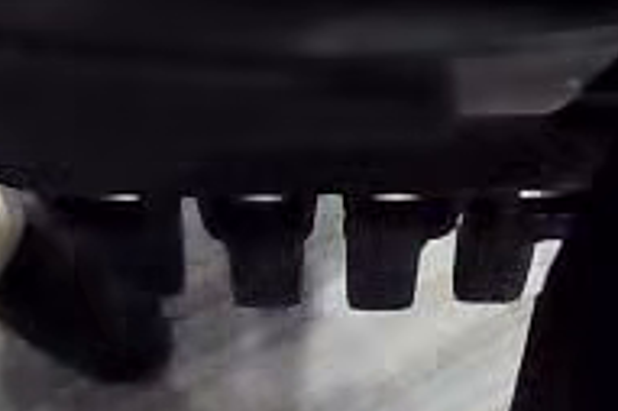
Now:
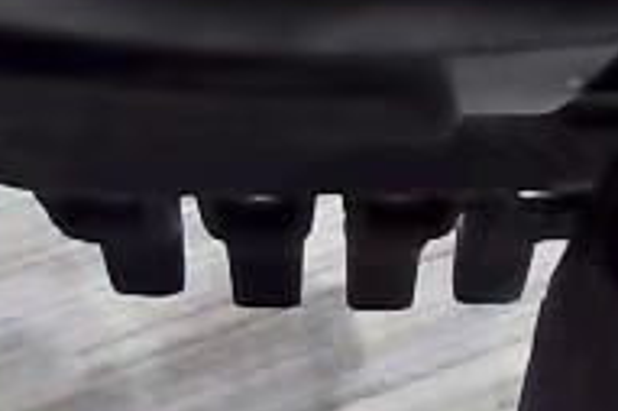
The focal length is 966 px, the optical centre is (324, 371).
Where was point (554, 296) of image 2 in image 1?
on the gripper
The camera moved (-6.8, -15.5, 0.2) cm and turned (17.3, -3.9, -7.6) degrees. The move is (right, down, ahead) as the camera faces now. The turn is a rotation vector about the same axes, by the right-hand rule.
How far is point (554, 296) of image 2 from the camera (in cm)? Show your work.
Match in image 1: it moves with the camera, so can't triangulate
Depth ~ 7.7 cm
